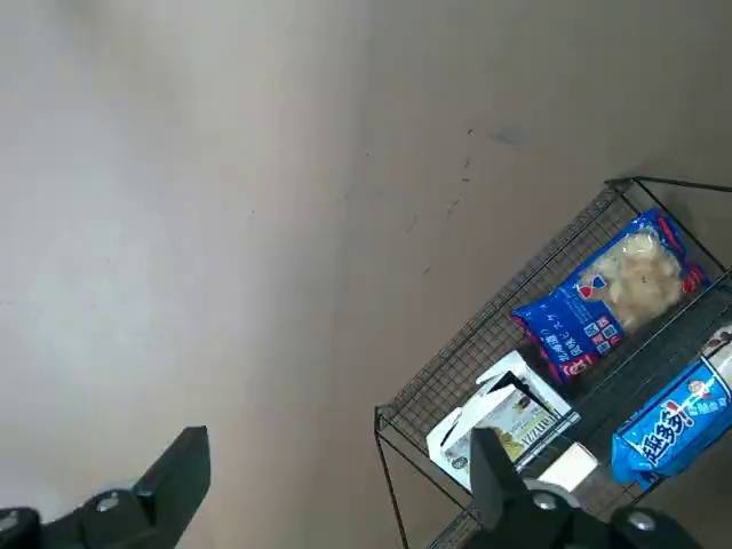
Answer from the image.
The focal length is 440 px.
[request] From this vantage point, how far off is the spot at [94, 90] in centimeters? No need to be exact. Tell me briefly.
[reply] 53 centimetres, roughly.
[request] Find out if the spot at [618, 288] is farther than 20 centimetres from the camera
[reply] Yes
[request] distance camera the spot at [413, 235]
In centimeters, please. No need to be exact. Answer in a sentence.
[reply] That's 54 centimetres.
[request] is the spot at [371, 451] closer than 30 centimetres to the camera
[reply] No
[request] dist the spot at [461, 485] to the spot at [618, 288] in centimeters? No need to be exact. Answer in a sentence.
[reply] The distance is about 30 centimetres.
